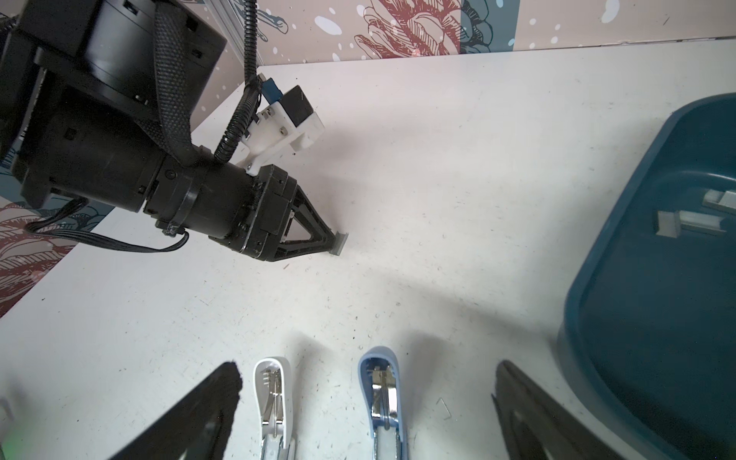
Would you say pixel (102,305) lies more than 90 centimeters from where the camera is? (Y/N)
N
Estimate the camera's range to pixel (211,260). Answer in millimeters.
336 millimeters or so.
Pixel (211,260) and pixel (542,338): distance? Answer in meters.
About 0.365 meters, straight-line.
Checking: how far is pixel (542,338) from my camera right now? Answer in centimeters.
19.3 centimeters, roughly.
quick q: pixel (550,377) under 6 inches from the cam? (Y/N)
N
